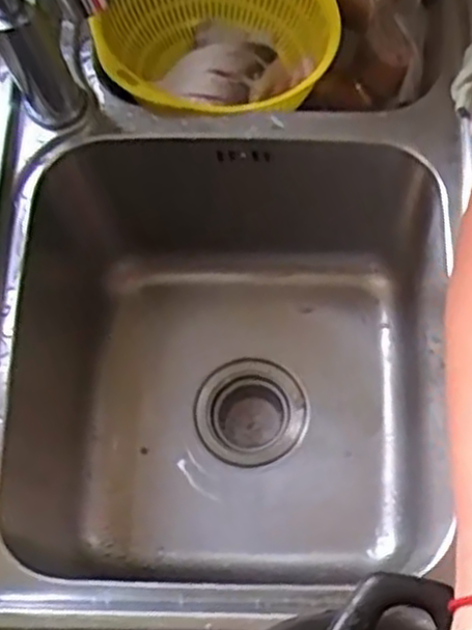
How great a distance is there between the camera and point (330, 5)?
2.459ft

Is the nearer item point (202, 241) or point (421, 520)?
point (421, 520)

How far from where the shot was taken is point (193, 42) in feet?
2.65

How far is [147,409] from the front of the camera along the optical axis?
0.79 meters

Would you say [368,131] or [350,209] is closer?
[368,131]

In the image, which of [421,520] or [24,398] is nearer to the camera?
[421,520]

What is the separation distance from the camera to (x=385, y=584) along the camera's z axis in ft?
1.12

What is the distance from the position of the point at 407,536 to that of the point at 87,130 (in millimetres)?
440

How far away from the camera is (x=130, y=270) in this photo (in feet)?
2.62

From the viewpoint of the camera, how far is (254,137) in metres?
0.66

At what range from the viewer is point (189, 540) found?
2.341ft

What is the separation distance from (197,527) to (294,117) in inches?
14.79

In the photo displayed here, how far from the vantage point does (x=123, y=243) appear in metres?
0.78

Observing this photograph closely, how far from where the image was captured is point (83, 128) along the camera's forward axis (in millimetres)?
661

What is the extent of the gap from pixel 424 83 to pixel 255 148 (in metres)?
0.22

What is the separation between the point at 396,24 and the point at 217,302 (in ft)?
1.03

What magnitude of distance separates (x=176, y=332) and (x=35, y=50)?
1.021 feet

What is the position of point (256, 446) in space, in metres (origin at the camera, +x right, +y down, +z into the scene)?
(0.021, 0.134, 0.773)

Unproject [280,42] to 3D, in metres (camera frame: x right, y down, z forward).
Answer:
(0.045, -0.256, 0.776)

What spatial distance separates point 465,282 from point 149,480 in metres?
0.49

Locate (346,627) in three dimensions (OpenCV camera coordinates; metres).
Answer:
(0.051, 0.144, 0.338)
